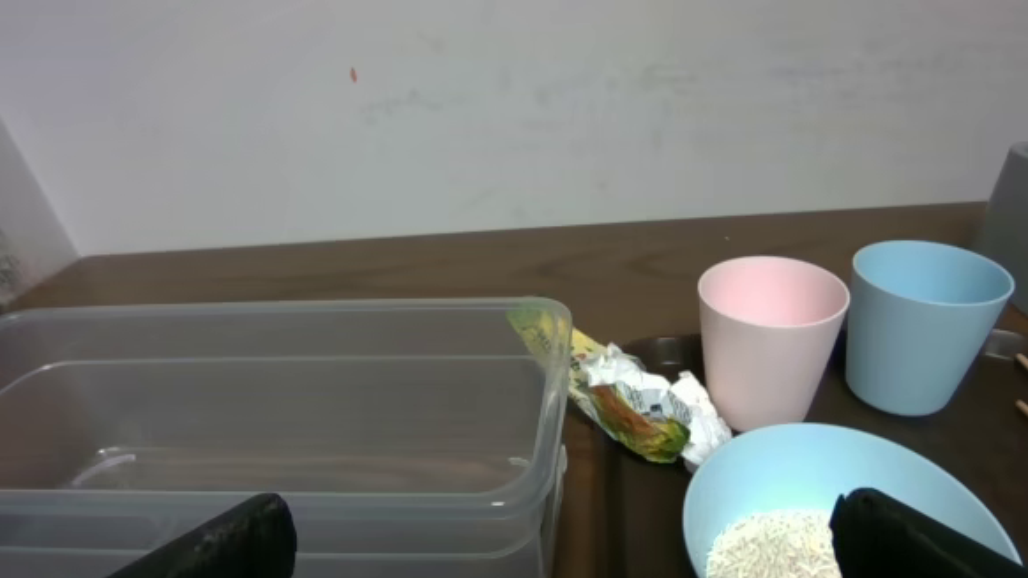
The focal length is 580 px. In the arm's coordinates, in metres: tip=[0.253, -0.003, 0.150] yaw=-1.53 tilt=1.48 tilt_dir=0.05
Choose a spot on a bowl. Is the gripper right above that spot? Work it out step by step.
Bowl: at (792, 465)
Spot straight below the gripper: below the picture
Gap right in the picture ≈ 0.100 m
Gap up in the picture ≈ 0.127 m
Picture right, in the arm's axes = (cos(yaw), sin(yaw)) = (cos(-1.53), sin(-1.53)) = (0.041, -0.999)
Picture up, in the arm's axes = (-sin(yaw), cos(yaw)) = (0.999, 0.041)
Move = gap right · picture right + gap up · picture up = 0.100 · (0.041, -0.999) + 0.127 · (0.999, 0.041) = (0.131, -0.095) m
New position = tip + move = (0.253, -0.003) + (0.131, -0.095) = (0.384, -0.098) m
Distance to move = √(0.131² + (-0.095)²) = 0.162 m
Lined up (within 0.02 m)? 0.162 ≥ 0.02, so no
